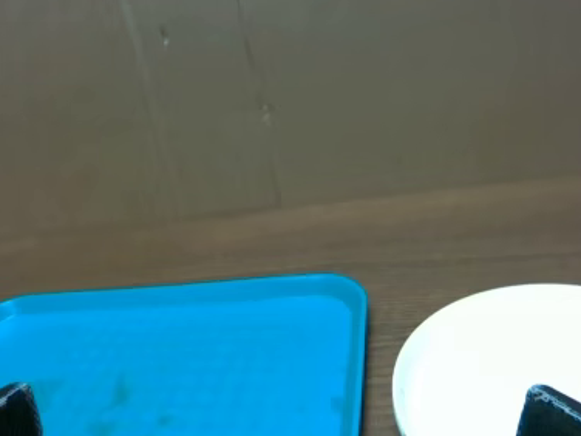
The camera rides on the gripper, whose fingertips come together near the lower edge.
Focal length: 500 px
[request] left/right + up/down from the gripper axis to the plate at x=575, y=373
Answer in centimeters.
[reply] Go 18.5 cm to the right and 13.8 cm down.
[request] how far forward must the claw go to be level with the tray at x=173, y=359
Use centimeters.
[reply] 26.0 cm in the pointing direction.
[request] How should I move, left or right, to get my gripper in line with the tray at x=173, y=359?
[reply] Should be left.
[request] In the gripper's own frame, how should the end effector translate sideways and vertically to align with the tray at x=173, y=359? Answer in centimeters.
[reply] The in-plane displacement from the gripper axis to the tray at x=173, y=359 amounts to 8.7 cm to the left and 19.6 cm down.
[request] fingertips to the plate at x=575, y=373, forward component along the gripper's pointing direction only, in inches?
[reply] Still 6.9 in.
